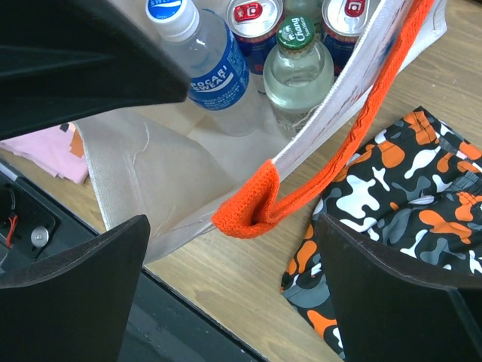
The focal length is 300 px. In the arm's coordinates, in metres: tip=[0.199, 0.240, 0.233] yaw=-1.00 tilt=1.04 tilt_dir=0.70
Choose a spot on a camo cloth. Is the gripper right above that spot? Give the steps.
Camo cloth: at (392, 196)
Going straight down, the gripper lands at: (231, 221)
Offset right in the picture: about 0.129 m
Offset up in the picture: about 0.030 m
Picture right, in the arm's axes = (cos(yaw), sin(yaw)) = (cos(-1.00), sin(-1.00)) = (0.540, -0.841)
Picture up, in the arm's axes = (-sin(yaw), cos(yaw)) = (0.841, 0.540)
Move = offset right * picture right + offset up * picture up = 0.129 * (0.540, -0.841) + 0.030 * (0.841, 0.540) = (0.095, -0.092) m
Goal = tip + move = (0.199, 0.240) + (0.095, -0.092) = (0.294, 0.148) m
Length of the move = sqrt(0.095^2 + (-0.092)^2) = 0.132 m
Lined up (within 0.02 m)? 0.132 >= 0.02, so no
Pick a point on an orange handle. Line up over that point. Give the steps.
Orange handle: at (248, 207)
Going straight down, the gripper lands at: (231, 221)
Offset right in the picture: about 0.012 m
Offset up in the picture: about 0.005 m
Picture right, in the arm's axes = (cos(yaw), sin(yaw)) = (cos(-1.00), sin(-1.00)) = (0.540, -0.841)
Picture up, in the arm's axes = (-sin(yaw), cos(yaw)) = (0.841, 0.540)
Move = offset right * picture right + offset up * picture up = 0.012 * (0.540, -0.841) + 0.005 * (0.841, 0.540) = (0.011, -0.007) m
Goal = tip + move = (0.199, 0.240) + (0.011, -0.007) = (0.210, 0.233) m
Length of the move = sqrt(0.011^2 + (-0.007)^2) = 0.013 m
Lined up already (within 0.02 m)? 0.013 < 0.02, so yes
